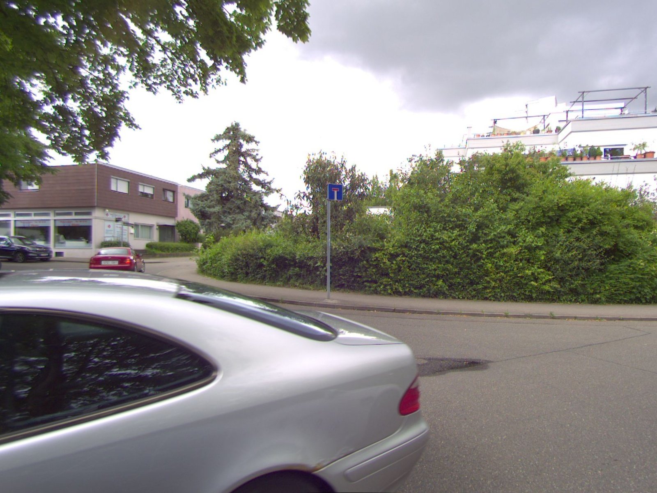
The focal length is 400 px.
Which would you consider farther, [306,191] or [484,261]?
[306,191]

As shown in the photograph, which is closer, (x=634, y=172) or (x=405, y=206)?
(x=405, y=206)

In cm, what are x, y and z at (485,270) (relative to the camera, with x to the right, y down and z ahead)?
(434, 65, 1096)

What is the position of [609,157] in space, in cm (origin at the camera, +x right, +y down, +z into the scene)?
(1303, -395, 1803)

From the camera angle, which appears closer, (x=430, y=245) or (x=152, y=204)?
(x=430, y=245)

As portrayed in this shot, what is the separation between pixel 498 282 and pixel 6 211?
130ft

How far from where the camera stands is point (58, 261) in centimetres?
2623

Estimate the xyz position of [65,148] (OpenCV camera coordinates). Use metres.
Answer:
(-6.72, -2.41, 10.80)

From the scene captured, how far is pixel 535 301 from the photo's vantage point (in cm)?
1028

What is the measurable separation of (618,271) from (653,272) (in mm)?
1271

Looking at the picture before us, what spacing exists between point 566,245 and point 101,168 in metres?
32.7

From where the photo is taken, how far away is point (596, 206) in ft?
36.1

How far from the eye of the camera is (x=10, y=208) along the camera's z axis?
34174mm

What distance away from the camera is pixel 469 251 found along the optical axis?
1109 cm

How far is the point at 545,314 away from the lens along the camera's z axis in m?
8.82

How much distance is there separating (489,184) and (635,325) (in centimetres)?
560

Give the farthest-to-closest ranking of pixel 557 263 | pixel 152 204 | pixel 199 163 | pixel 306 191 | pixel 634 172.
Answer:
pixel 152 204, pixel 199 163, pixel 634 172, pixel 306 191, pixel 557 263

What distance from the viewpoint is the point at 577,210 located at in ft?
35.5

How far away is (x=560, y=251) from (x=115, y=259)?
16.2 meters

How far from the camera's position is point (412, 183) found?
45.2ft

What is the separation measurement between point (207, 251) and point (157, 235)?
24298 millimetres

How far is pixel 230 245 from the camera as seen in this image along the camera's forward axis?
1598 cm

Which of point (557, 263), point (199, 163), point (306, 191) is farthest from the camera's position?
point (199, 163)
